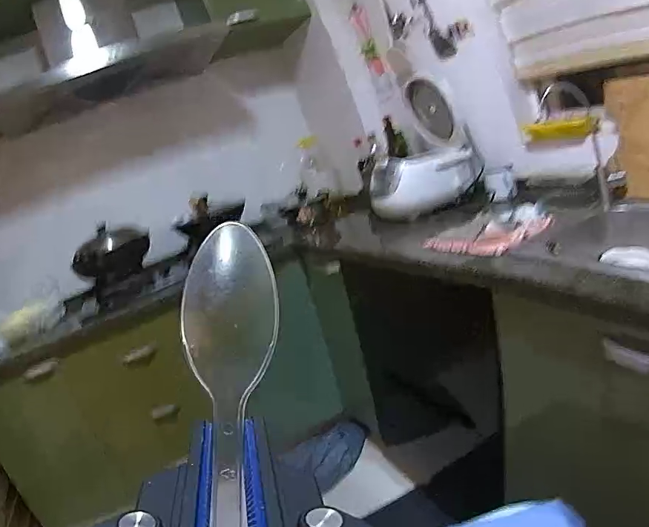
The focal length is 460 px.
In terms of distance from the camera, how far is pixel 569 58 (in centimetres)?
103.7

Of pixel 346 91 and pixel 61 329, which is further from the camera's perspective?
pixel 346 91

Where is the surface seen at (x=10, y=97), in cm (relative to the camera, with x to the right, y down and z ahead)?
(-100.2, -60.7, 119.6)

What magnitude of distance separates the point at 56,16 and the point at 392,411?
1884 millimetres

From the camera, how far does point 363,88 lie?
1.745m

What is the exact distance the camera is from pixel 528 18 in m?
1.090

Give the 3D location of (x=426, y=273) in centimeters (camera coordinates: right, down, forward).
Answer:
(21.4, 1.7, 93.8)

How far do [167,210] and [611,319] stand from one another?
1767mm

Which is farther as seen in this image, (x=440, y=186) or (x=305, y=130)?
(x=305, y=130)

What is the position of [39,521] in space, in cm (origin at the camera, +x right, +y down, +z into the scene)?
(-104.5, 97.4, 127.5)

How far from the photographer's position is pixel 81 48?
4.695ft

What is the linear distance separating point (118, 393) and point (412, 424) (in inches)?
37.64

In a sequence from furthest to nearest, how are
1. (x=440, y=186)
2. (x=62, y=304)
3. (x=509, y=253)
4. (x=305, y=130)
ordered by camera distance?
(x=305, y=130), (x=62, y=304), (x=440, y=186), (x=509, y=253)

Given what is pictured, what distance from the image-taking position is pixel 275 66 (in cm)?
207.9

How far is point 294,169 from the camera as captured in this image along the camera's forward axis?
7.053 ft

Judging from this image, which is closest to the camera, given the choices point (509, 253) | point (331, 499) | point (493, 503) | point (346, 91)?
point (509, 253)

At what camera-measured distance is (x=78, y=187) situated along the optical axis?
1.732m

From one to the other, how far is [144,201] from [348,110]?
95.3cm

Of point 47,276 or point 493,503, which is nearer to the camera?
point 493,503

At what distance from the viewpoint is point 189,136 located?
192.9cm

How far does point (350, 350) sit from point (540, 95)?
1.027m

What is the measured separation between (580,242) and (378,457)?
1.138 metres

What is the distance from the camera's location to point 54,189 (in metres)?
1.684
